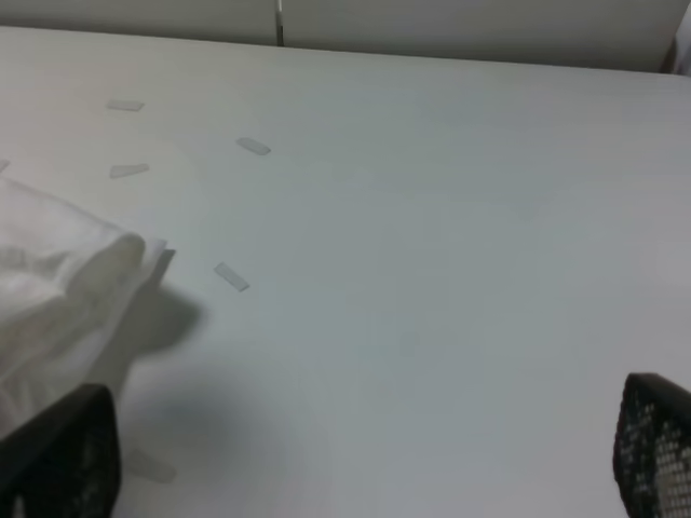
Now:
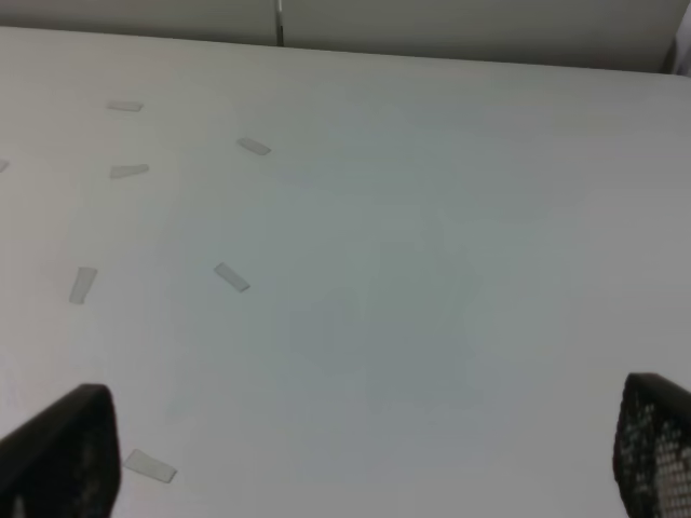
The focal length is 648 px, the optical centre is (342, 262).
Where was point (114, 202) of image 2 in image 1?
[114, 201]
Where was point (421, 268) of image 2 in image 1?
[421, 267]
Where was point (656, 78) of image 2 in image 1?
[657, 78]
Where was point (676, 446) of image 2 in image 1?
on the gripper
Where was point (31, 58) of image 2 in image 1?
[31, 58]
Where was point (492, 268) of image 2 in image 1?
[493, 268]
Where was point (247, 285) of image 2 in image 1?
[247, 285]
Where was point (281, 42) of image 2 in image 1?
[281, 42]
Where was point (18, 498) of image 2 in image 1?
on the gripper
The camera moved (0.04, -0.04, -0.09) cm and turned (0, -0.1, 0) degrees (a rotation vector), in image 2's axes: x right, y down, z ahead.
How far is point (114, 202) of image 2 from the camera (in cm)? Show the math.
Match in image 1: (114, 201)
Lens distortion: small
Without the rotation = (114, 201) rotated by (0, 0.1, 0) degrees = (115, 201)
Parallax in x = 115 - 114 = 1 px, too small to triangulate
Depth by eye ~ 45.1 cm
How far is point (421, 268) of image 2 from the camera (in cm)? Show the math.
Match in image 1: (421, 267)
Lens distortion: small
Without the rotation = (421, 267) rotated by (0, 0.1, 0) degrees = (422, 267)
Parallax in x = 422 - 421 = 1 px, too small to triangulate
Depth by eye ~ 42.3 cm
